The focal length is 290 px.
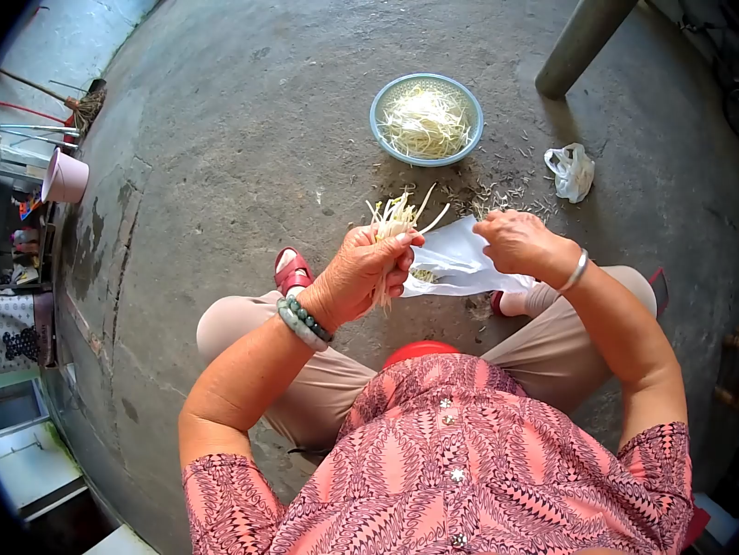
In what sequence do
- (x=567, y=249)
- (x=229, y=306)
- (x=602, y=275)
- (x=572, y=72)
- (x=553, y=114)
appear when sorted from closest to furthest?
(x=602, y=275) → (x=567, y=249) → (x=229, y=306) → (x=572, y=72) → (x=553, y=114)

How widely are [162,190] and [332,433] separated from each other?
1141mm

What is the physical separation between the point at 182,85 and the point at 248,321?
4.665 feet

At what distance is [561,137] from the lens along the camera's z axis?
0.670 m

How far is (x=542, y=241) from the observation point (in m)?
0.277

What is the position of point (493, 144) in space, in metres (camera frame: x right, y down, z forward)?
(0.353, -0.383, 0.696)

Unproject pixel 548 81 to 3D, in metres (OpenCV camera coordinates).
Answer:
(0.539, -0.598, 0.579)

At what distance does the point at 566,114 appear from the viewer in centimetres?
66.0

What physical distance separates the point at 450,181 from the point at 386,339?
0.460 m

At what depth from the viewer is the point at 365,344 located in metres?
0.753

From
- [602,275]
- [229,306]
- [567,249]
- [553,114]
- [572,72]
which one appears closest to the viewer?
[602,275]

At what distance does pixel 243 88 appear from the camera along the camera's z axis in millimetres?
838

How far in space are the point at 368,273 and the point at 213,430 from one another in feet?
0.733

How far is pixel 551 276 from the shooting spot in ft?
0.858

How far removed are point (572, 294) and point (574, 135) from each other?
77.9 cm

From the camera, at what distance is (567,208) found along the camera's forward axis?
2.206 ft

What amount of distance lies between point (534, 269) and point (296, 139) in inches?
30.85

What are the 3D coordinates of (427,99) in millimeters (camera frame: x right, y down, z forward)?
(148, -467, 629)

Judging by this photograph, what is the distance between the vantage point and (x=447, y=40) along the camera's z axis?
71.5cm

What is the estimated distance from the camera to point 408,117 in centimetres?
63.3

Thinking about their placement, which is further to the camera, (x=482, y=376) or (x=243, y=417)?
(x=482, y=376)

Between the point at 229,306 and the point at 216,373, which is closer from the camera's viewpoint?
the point at 216,373

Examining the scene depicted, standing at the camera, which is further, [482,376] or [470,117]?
[470,117]
